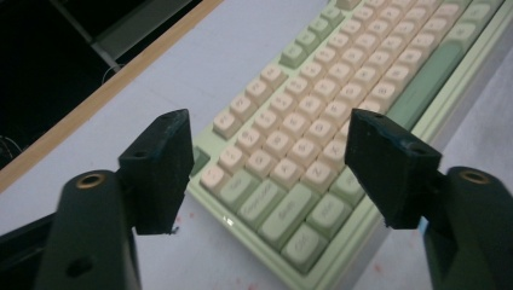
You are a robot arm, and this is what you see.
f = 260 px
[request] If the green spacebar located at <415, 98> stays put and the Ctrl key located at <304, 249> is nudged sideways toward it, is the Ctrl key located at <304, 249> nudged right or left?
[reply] right
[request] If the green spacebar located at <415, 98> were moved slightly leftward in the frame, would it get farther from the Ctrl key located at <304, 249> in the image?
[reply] no
